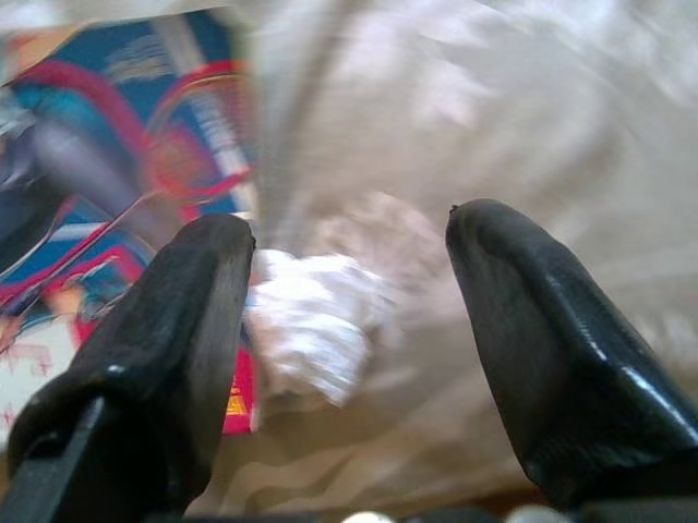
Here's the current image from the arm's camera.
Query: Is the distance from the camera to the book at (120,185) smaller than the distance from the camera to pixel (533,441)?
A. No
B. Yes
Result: A. No
